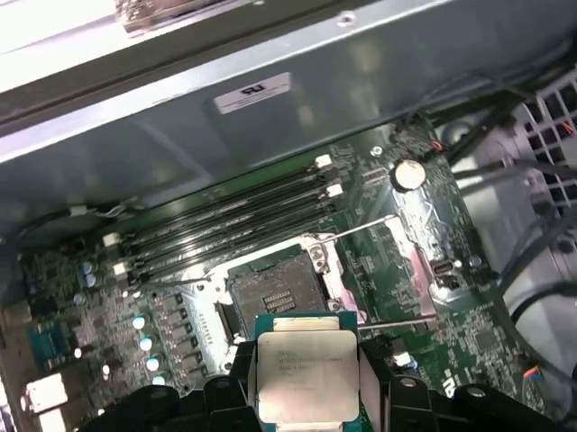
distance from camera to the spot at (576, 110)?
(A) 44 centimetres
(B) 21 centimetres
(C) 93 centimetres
B
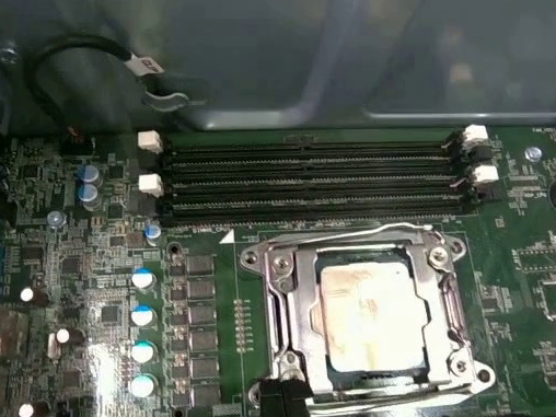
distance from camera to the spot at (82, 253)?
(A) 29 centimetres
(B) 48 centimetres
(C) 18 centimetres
C
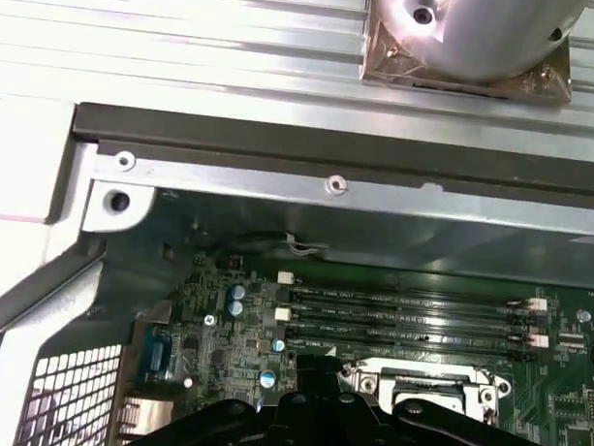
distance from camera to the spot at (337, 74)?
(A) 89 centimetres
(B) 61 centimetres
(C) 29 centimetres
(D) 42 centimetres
C
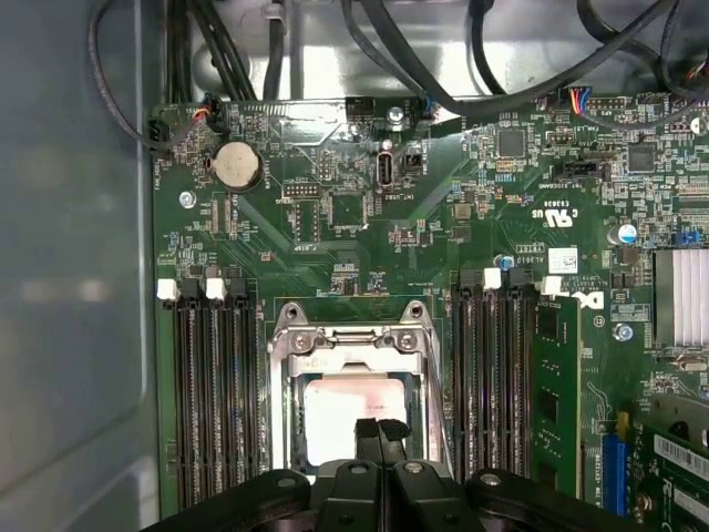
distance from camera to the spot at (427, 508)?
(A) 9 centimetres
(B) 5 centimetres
A
